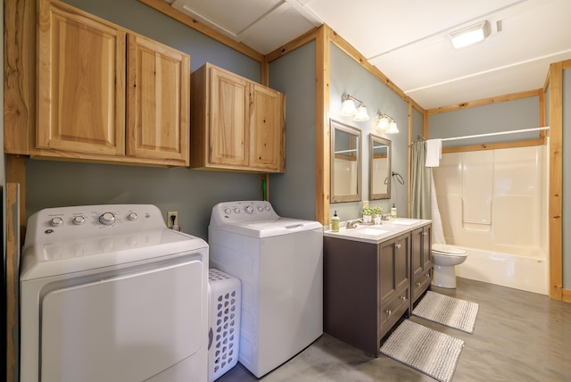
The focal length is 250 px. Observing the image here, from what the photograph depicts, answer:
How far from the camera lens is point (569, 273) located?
8.48ft

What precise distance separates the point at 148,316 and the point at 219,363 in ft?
2.39

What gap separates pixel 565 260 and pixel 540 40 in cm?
223

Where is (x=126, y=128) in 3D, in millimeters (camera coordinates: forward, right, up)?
(1408, -906, 358)

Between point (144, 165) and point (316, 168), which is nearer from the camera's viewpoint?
point (144, 165)

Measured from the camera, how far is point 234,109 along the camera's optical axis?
6.29ft

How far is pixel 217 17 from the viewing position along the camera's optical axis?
76.7 inches

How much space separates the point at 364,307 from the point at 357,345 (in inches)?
12.4

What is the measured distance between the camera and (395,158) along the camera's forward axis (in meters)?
3.31

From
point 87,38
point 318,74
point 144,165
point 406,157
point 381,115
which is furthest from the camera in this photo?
point 406,157

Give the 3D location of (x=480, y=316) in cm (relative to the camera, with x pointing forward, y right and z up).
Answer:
(229, 180, -116)

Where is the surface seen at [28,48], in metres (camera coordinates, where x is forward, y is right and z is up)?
(1.14, -1.18, 0.65)

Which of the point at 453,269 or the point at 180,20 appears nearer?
the point at 180,20

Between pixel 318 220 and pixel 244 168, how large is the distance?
75 centimetres

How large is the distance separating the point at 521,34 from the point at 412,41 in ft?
3.07

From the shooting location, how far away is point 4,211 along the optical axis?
0.89 m

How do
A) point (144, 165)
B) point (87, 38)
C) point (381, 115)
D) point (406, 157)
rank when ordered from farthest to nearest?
point (406, 157) > point (381, 115) > point (144, 165) > point (87, 38)

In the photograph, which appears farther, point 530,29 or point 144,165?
point 530,29

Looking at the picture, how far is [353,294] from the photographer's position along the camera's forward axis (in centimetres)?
183

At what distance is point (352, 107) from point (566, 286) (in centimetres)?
294

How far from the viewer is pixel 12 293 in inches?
33.1

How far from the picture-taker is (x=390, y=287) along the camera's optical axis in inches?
75.4

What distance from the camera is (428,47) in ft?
7.97
